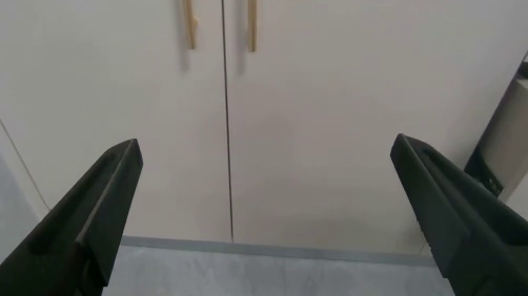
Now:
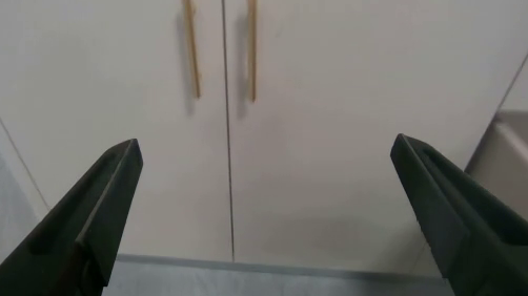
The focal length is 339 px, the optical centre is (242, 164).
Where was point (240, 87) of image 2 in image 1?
[238, 41]
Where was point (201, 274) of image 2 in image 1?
[199, 258]
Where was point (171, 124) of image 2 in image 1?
[165, 85]
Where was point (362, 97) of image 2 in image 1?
[371, 50]
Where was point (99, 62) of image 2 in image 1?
[85, 14]
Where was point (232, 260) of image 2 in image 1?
[232, 241]
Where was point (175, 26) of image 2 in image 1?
out of view
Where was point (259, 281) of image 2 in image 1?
[259, 265]
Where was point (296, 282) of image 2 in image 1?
[298, 266]
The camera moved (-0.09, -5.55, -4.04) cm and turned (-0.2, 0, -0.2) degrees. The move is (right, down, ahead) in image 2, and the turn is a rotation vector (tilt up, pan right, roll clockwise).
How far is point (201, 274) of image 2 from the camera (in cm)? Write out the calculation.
Match in image 1: (199, 258)
Lens distortion: small
Without the rotation = (199, 258) rotated by (0.2, 0, 0.2) degrees = (199, 257)
Parallax in y = 257 - 274 = -17 px
Pixels from centre = 257 - 164 = 93 px
Depth = (focal length · move down - pixels from centre · move ahead) / parallax = (339 · (-5.55) - 93 · (-4.04)) / (-17) = (-1881.45 - (-375.72)) / (-17) = -1505.73 / (-17) = 88.6 cm
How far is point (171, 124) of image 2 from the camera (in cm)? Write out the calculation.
Match in image 1: (165, 85)
Lens distortion: small
Without the rotation = (165, 85) rotated by (0.2, 0, 0.2) degrees = (165, 83)
Parallax in y = 83 - 124 = -41 px
Pixels from centre = 83 - 164 = -81 px
Depth = (focal length · move down - pixels from centre · move ahead) / parallax = (339 · (-5.55) - (-81) · (-4.04)) / (-41) = (-1881.45 - 327.24) / (-41) = -2208.69 / (-41) = 53.9 cm
